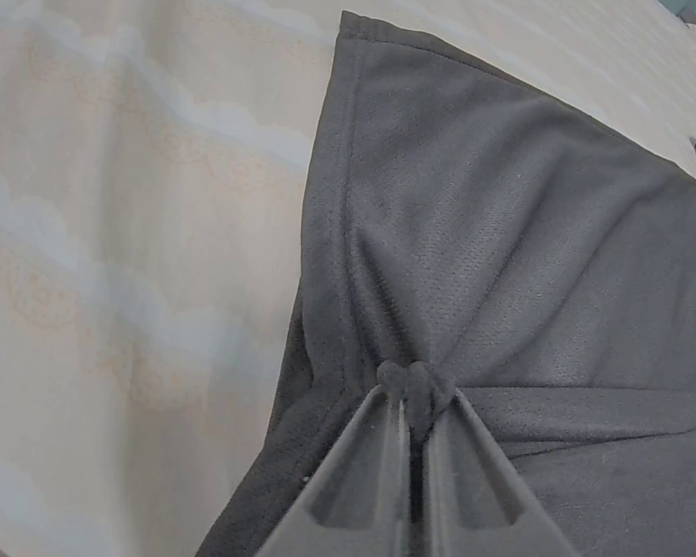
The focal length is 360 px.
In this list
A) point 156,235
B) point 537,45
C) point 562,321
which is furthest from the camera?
point 537,45

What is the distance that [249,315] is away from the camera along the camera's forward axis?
0.381 feet

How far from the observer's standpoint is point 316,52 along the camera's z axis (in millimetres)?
156

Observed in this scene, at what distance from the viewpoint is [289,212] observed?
0.13 m

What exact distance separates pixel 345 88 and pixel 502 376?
0.14 meters

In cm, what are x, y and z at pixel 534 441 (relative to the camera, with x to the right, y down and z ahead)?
(6.5, 6.3, 11.8)

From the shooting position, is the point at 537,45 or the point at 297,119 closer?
the point at 297,119

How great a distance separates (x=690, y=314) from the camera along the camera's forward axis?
0.544 ft

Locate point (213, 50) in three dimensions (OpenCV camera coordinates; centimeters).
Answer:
(-6.5, -9.8, 13.9)

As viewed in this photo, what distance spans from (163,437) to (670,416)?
0.21 meters

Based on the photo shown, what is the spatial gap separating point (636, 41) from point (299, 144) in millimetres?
568

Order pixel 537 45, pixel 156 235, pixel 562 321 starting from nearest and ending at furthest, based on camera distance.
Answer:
pixel 156 235 < pixel 562 321 < pixel 537 45

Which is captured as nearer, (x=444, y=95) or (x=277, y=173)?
(x=277, y=173)

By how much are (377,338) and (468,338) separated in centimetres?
3.5

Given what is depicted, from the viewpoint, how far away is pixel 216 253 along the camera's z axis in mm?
119

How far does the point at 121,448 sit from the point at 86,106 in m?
0.12

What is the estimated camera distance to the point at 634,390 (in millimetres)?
134

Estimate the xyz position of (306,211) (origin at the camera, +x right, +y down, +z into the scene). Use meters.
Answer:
(-0.015, -0.023, 0.128)

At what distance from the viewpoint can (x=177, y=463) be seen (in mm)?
98

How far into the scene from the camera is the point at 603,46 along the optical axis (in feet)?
0.93

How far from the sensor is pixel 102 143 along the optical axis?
11.2 cm

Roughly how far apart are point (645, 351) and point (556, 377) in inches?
2.73

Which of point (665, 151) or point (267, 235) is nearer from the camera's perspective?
point (267, 235)
